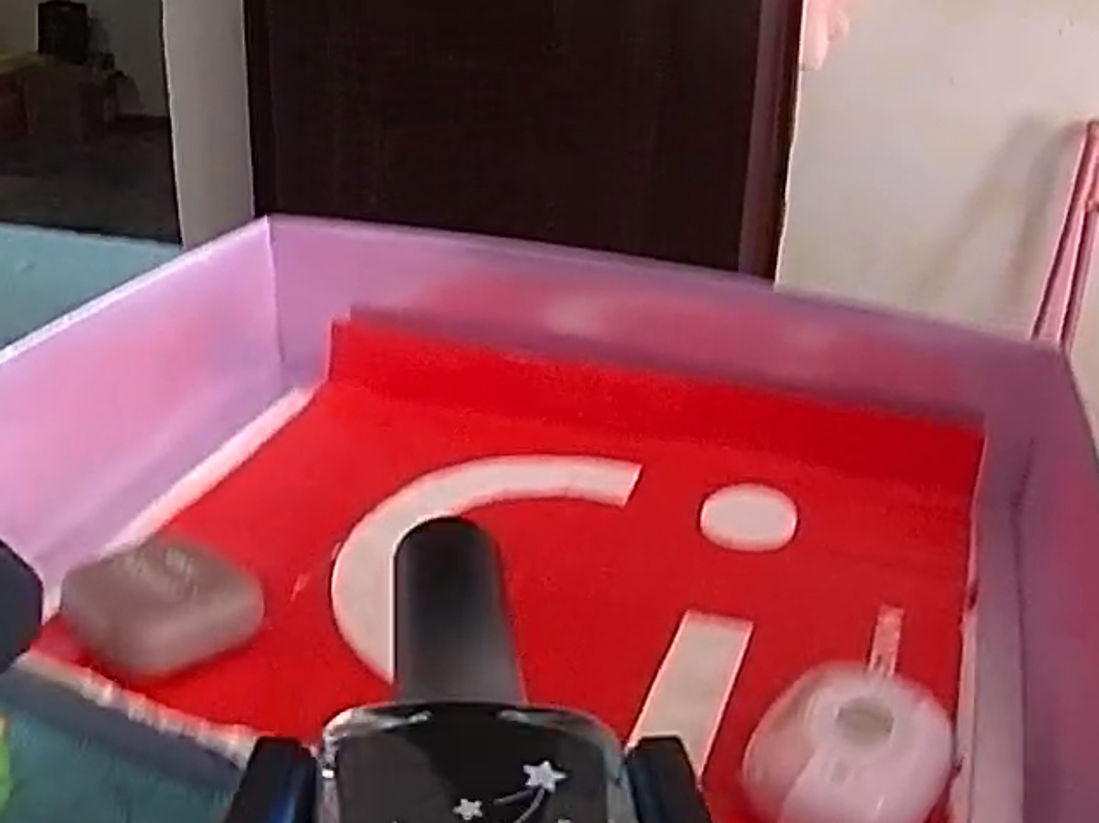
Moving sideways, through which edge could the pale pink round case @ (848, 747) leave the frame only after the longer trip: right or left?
Left
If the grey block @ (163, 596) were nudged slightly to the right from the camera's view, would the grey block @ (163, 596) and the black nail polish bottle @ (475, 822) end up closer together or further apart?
Closer together
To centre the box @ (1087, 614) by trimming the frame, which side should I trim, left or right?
Left
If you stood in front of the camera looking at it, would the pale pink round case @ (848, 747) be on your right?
No
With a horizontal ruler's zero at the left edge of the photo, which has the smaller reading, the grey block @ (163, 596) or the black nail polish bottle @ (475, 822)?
The grey block
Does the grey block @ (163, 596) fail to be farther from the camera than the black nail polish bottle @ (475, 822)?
No
